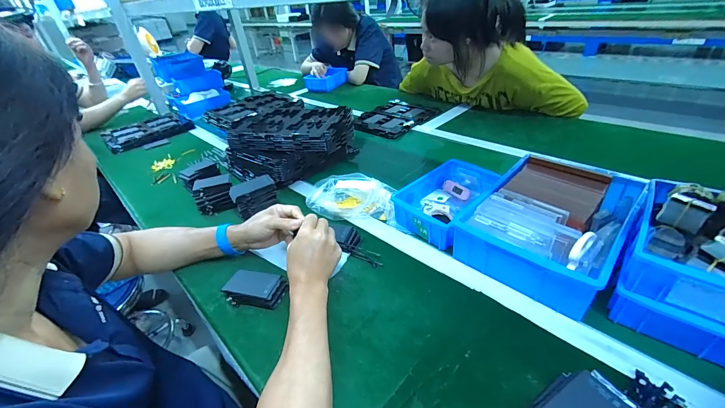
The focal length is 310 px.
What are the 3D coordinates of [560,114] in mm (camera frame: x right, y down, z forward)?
(622, -282, 984)

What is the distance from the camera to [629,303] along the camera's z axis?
15.11 inches

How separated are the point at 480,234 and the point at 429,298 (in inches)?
4.80

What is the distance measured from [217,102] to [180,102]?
0.167 meters

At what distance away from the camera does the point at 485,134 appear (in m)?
0.950

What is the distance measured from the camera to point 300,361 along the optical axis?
1.130ft

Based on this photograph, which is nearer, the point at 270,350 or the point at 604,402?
the point at 604,402

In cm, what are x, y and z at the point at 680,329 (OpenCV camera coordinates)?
(36.9, 14.6, 36.4)

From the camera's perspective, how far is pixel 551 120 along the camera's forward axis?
39.01 inches

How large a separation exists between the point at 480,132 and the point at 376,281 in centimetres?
67.0

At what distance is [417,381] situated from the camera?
0.373 metres

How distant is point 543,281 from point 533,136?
62.2 centimetres

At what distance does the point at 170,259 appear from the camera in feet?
1.806

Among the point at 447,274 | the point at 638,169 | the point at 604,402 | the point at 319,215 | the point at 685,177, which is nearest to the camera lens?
the point at 604,402

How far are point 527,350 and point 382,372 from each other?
185mm

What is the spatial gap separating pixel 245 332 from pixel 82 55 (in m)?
1.811

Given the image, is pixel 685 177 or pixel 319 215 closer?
pixel 319 215

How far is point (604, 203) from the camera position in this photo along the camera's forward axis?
1.776ft

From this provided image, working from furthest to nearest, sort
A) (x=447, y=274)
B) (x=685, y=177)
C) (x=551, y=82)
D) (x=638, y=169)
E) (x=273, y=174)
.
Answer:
(x=638, y=169)
(x=685, y=177)
(x=551, y=82)
(x=273, y=174)
(x=447, y=274)

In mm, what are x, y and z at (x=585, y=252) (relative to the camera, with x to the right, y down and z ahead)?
(320, 70, 450)

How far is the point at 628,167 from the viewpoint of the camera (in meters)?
1.252

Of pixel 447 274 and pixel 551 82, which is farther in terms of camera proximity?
pixel 551 82

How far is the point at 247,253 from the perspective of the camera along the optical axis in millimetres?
584
